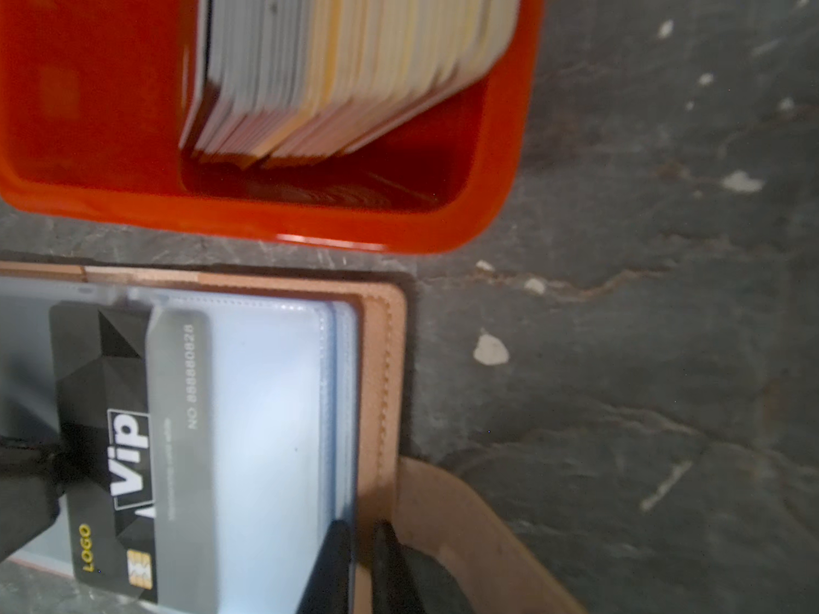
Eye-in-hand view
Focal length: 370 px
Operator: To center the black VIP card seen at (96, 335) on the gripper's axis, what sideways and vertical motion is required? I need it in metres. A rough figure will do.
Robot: left 0.08 metres, up 0.04 metres
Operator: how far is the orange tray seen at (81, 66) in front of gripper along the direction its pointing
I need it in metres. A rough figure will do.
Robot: about 0.03 metres
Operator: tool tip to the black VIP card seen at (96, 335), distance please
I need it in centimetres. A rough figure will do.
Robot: about 9 centimetres
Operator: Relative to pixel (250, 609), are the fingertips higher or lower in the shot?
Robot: higher
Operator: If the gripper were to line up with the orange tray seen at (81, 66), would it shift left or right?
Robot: left
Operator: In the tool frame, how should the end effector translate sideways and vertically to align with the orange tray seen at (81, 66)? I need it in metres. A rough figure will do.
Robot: left 0.06 metres, up 0.10 metres
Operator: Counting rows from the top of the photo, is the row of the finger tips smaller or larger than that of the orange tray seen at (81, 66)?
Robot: larger
